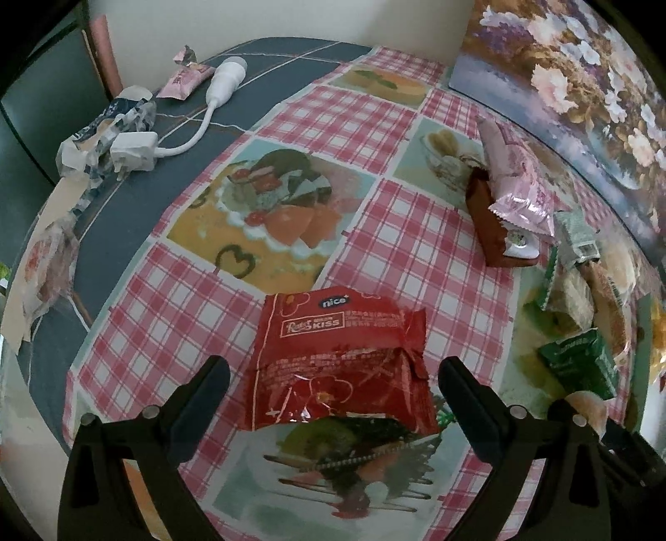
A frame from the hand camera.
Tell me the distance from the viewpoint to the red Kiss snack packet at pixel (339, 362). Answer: 93 millimetres, roughly.
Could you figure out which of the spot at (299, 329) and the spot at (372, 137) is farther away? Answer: The spot at (372, 137) is the farther one.
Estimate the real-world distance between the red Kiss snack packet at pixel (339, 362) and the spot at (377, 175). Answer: Just about 145 millimetres.
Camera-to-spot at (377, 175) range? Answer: The depth is 180 millimetres.
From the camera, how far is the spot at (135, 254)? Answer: It's about 147 millimetres away.
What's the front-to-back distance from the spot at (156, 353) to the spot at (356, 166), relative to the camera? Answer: My estimate is 59 millimetres.
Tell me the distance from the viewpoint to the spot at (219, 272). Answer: That's 145 millimetres.
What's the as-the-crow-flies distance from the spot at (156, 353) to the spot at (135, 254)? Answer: Somewhere around 79 millimetres.
